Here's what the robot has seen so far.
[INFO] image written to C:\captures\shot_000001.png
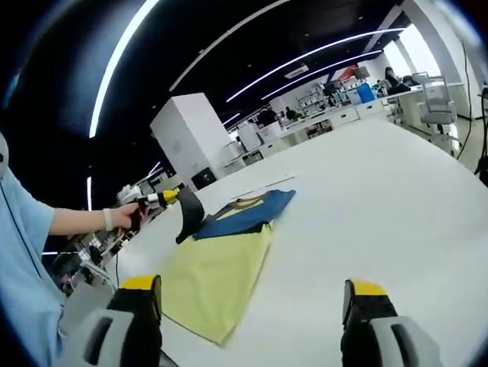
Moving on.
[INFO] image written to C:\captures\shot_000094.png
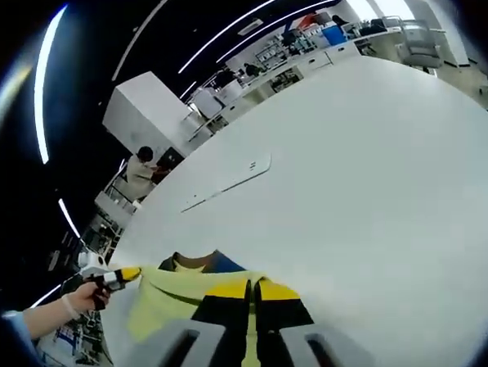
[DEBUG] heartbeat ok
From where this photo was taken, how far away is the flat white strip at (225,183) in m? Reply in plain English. Approximately 0.382 meters.
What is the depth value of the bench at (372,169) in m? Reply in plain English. I'd say 0.152 meters.
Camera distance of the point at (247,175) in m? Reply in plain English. About 0.337 meters from the camera.
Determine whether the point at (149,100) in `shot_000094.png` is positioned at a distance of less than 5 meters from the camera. yes
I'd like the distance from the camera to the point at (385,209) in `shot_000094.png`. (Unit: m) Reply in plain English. It's about 0.115 meters away.
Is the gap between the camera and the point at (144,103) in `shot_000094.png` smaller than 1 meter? no
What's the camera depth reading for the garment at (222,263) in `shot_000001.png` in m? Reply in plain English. That's 0.306 meters.
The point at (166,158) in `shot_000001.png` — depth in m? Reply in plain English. The depth is 3.392 meters.
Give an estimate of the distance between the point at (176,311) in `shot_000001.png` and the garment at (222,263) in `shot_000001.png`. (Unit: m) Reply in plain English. Straight line: 0.133 meters.
